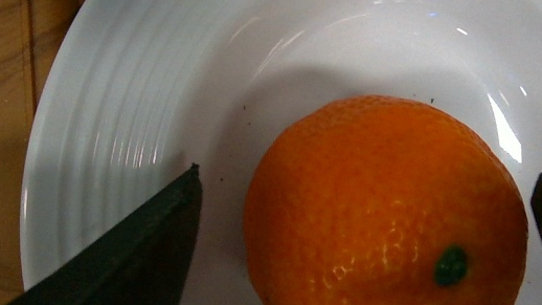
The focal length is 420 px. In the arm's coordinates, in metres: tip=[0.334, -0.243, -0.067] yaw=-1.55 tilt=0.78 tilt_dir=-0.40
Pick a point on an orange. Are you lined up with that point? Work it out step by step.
Orange: at (383, 225)
Going straight down, the gripper lands at: (367, 187)
Offset right in the picture ≈ -0.005 m (measured parallel to the ground, though from here the point appears right of the landing spot)
Offset up in the picture ≈ -0.007 m
Picture right, in the arm's axes = (cos(yaw), sin(yaw)) = (cos(-1.55), sin(-1.55)) = (0.021, -1.000)
Picture up, in the arm's axes = (-sin(yaw), cos(yaw)) = (1.000, 0.021)
Move = offset right * picture right + offset up * picture up = -0.005 * (0.021, -1.000) + (-0.007) * (1.000, 0.021) = (-0.007, 0.005) m
New position = tip + move = (0.334, -0.243) + (-0.007, 0.005) = (0.327, -0.238) m
Length of the move = sqrt((-0.007)^2 + 0.005^2) = 0.009 m
Lined up (within 0.02 m)? 0.009 < 0.02, so yes
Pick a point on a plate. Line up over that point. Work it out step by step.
Plate: at (126, 62)
Going straight down, the gripper lands at: (367, 187)
Offset right in the picture ≈ -0.056 m
Offset up in the picture ≈ 0.028 m
Picture right, in the arm's axes = (cos(yaw), sin(yaw)) = (cos(-1.55), sin(-1.55)) = (0.021, -1.000)
Picture up, in the arm's axes = (-sin(yaw), cos(yaw)) = (1.000, 0.021)
Move = offset right * picture right + offset up * picture up = -0.056 * (0.021, -1.000) + 0.028 * (1.000, 0.021) = (0.027, 0.057) m
New position = tip + move = (0.334, -0.243) + (0.027, 0.057) = (0.361, -0.186) m
Length of the move = sqrt(0.027^2 + 0.057^2) = 0.063 m
Already lined up (within 0.02 m)? 0.063 >= 0.02, so no
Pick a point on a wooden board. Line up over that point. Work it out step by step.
Wooden board: at (23, 62)
Going straight down, the gripper lands at: (367, 187)
Offset right in the picture ≈ -0.082 m
Offset up in the picture ≈ 0.031 m
Picture right, in the arm's axes = (cos(yaw), sin(yaw)) = (cos(-1.55), sin(-1.55)) = (0.021, -1.000)
Picture up, in the arm's axes = (-sin(yaw), cos(yaw)) = (1.000, 0.021)
Move = offset right * picture right + offset up * picture up = -0.082 * (0.021, -1.000) + 0.031 * (1.000, 0.021) = (0.029, 0.083) m
New position = tip + move = (0.334, -0.243) + (0.029, 0.083) = (0.363, -0.160) m
Length of the move = sqrt(0.029^2 + 0.083^2) = 0.088 m
Already lined up (within 0.02 m)? 0.088 >= 0.02, so no
